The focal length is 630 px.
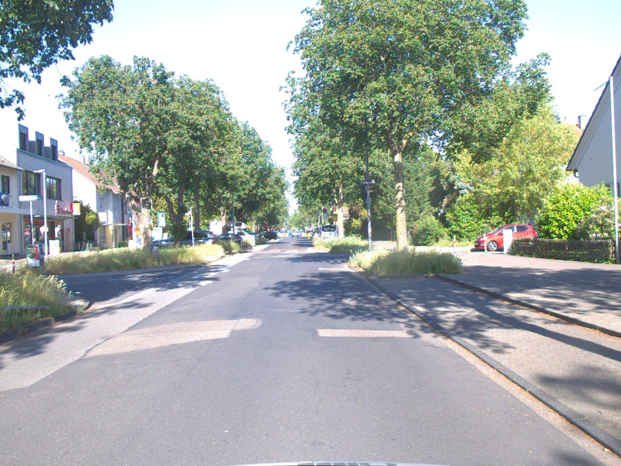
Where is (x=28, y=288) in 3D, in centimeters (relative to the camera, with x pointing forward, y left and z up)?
(1313, 588, -110)

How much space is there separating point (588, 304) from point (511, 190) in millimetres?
29917

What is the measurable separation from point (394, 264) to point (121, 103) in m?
16.6

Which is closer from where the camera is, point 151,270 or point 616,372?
point 616,372

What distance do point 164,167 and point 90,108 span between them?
6.41 metres

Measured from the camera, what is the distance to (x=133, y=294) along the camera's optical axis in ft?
56.7

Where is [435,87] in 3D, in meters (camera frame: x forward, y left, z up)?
(20.92, -4.18, 4.63)

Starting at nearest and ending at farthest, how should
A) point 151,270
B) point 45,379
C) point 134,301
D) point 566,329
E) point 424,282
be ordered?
point 45,379
point 566,329
point 134,301
point 424,282
point 151,270

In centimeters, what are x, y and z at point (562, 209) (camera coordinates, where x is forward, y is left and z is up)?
(2306, -931, 83)

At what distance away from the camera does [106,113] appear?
96.3 ft

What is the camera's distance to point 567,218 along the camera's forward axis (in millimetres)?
22831

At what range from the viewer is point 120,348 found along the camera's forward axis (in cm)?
870

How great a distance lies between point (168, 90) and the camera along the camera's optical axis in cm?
3557

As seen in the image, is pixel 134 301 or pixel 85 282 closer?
pixel 134 301

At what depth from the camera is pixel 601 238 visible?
63.8 feet

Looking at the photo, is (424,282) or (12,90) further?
(424,282)

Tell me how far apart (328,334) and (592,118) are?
20.0 metres

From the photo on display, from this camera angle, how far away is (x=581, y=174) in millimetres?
26608

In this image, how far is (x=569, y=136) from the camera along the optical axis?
37.9 m

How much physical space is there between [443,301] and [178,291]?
758cm

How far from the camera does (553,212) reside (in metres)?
23.3

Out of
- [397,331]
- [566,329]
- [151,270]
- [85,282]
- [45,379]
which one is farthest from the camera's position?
[151,270]

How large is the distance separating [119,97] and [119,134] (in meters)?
1.67
